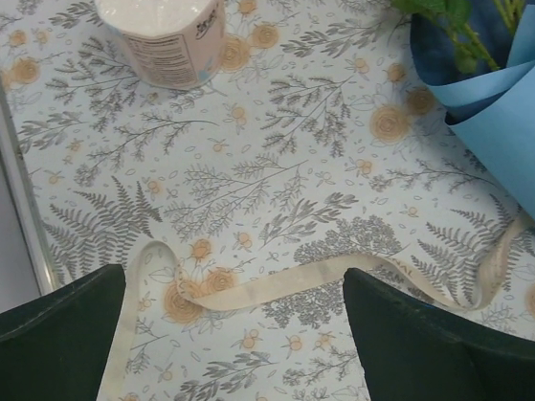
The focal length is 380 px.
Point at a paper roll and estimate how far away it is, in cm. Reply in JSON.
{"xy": [171, 39], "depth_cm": 29.8}
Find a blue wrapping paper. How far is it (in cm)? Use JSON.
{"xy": [499, 109], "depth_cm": 30.6}
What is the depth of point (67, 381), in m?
0.101
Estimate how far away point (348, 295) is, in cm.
14.2
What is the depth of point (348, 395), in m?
0.374
